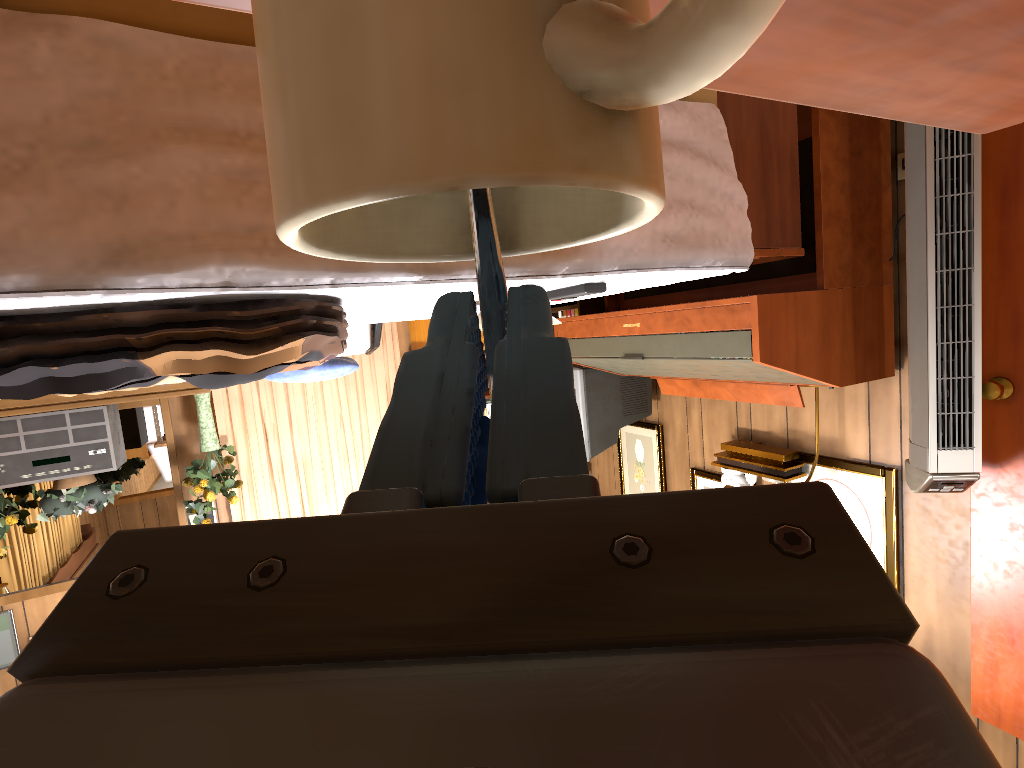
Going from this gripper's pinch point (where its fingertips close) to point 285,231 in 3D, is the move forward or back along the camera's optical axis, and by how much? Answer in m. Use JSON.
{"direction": "back", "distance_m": 0.057}

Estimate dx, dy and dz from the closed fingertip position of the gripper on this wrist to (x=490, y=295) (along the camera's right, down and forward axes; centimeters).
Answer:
(-0.2, -1.0, -0.6)

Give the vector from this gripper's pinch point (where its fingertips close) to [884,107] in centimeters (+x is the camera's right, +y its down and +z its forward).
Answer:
(23.7, -15.8, 17.9)

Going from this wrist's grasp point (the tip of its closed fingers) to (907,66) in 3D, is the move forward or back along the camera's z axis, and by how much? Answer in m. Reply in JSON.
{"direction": "forward", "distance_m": 0.123}

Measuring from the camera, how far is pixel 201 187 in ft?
2.058

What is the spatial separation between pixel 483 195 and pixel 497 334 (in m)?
0.039

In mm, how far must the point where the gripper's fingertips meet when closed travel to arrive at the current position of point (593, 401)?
2522

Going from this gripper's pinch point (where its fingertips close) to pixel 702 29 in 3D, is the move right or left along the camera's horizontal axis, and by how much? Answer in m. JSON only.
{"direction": "right", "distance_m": 0.027}

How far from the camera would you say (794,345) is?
5.151ft

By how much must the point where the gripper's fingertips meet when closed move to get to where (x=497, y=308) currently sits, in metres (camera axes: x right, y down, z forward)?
(0.000, -0.006, -0.003)

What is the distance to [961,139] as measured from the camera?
1319 millimetres

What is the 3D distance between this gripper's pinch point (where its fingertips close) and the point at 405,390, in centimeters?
5.0

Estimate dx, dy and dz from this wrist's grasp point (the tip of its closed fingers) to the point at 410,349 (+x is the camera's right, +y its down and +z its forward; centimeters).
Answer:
(-61.5, -19.6, 308.9)

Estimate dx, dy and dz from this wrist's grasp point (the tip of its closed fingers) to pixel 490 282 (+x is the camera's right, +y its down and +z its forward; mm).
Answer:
(-2, -13, -8)

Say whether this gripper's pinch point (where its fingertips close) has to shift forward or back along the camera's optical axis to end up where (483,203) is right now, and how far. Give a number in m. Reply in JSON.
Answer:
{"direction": "back", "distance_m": 0.019}

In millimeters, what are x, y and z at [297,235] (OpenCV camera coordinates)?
(-42, -29, 105)

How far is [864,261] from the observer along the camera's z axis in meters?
1.704

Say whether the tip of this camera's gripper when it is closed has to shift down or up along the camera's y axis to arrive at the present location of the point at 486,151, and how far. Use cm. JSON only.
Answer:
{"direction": "up", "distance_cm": 1.8}
